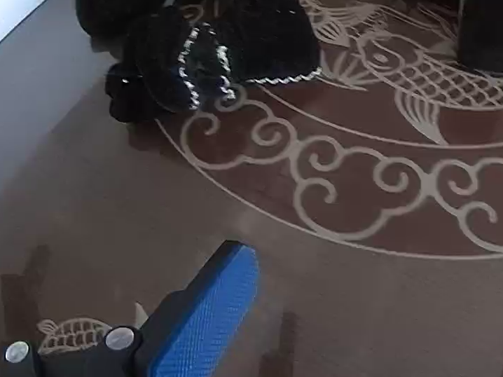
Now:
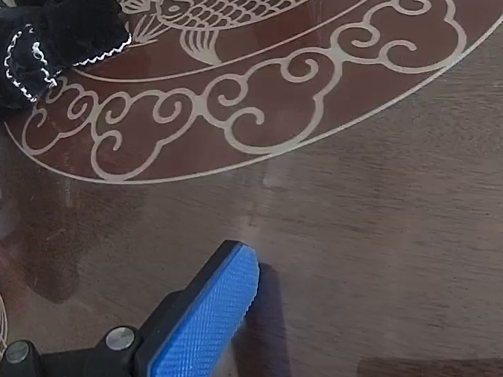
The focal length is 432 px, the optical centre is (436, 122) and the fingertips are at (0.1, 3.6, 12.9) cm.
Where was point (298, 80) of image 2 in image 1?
out of view
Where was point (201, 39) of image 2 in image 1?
[420, 109]
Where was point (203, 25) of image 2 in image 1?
[420, 93]
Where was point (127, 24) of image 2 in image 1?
[323, 54]
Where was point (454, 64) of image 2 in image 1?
out of view
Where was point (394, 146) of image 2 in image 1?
out of view
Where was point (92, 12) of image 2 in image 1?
[301, 36]
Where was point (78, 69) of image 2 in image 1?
[263, 87]
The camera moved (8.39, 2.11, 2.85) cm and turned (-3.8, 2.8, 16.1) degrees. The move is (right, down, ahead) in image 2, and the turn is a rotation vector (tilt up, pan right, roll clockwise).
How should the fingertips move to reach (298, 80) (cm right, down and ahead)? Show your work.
In image 1: out of view, so can't triangulate
Depth ≈ 15.3 cm
Right of the camera ≈ -5.1 cm
Down from the camera ≈ -1.5 cm
Offset = (right, down, depth) − fingertips = (-5.1, -1.5, 15.3) − (0.1, 3.6, 12.9) = (-5.2, -5.1, 2.4) cm
Between the fingers? no
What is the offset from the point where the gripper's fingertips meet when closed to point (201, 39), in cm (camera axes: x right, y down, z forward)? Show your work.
In image 1: (420, 109)
Lens distortion: too large to triangulate
Depth ≈ 16.8 cm
Right of the camera ≈ -10.4 cm
Down from the camera ≈ -3.6 cm
Offset = (right, down, depth) − fingertips = (-10.4, -3.6, 16.8) − (0.1, 3.6, 12.9) = (-10.5, -7.2, 3.9) cm
Between the fingers? no
